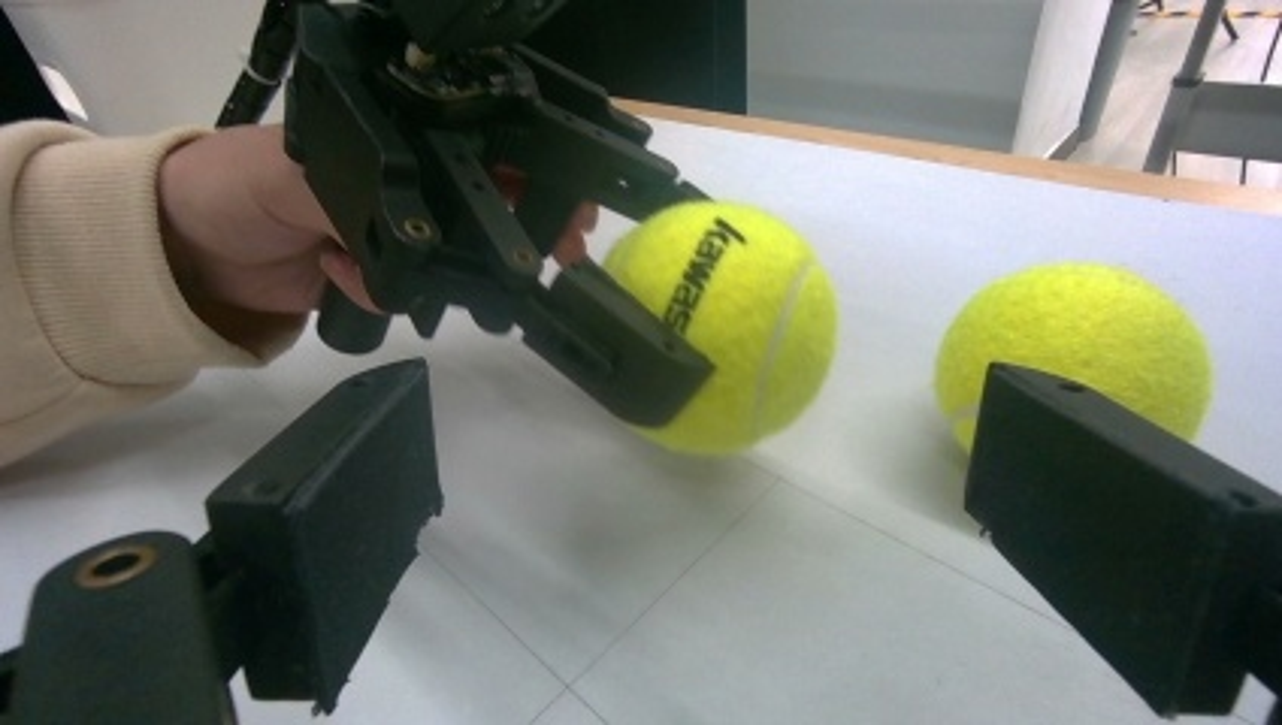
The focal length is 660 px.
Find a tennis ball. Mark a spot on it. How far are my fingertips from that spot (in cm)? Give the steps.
Where the fingertips would meet: at (691, 400), depth ~ 11.2 cm
Tennis ball: at (715, 264), depth ~ 14.9 cm
Forward = object depth - fingertip depth = 14.9 - 11.2 = 3.7 cm
Right of the fingertips ~ 0.8 cm
Down from the fingertips ~ -2.9 cm
Total distance = sqrt(forward**2 + right**2 + down**2) = sqrt(3.7**2 + 0.8**2 + (-2.9)**2) = 4.8 cm
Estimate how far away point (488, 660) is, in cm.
17.1
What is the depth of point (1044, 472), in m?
0.079
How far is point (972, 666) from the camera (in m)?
0.158
